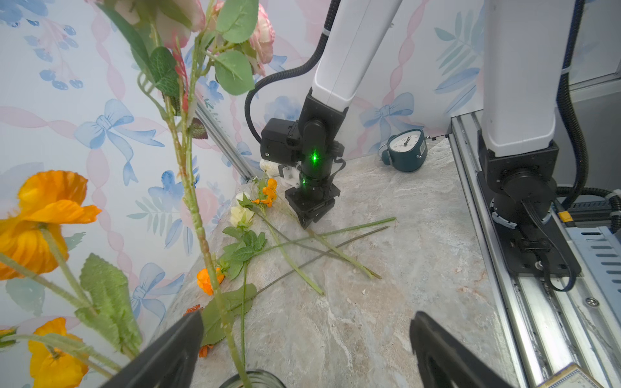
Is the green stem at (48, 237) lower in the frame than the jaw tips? No.
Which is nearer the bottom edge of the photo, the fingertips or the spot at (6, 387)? The spot at (6, 387) is closer to the bottom edge than the fingertips.
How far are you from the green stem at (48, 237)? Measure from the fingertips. Something like 18.5 cm.
